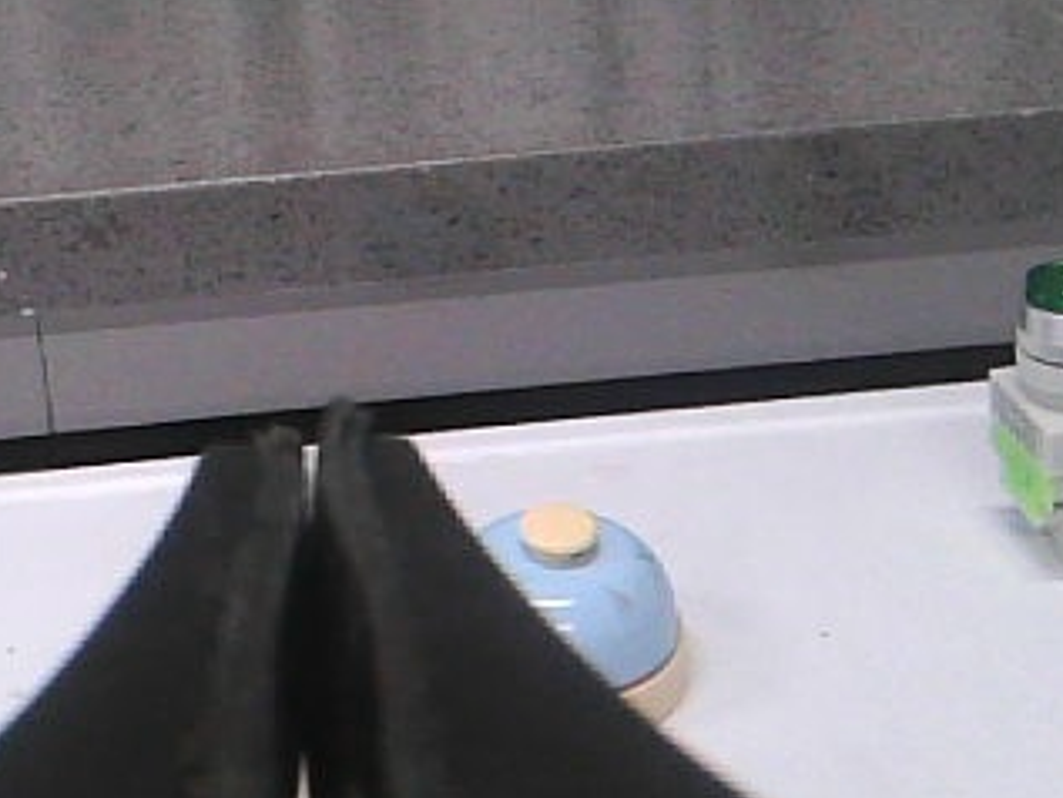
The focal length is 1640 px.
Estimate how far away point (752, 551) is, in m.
0.472
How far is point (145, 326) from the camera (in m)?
0.536
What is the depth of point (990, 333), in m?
0.549
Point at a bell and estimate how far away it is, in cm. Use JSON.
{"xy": [595, 605], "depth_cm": 40.0}
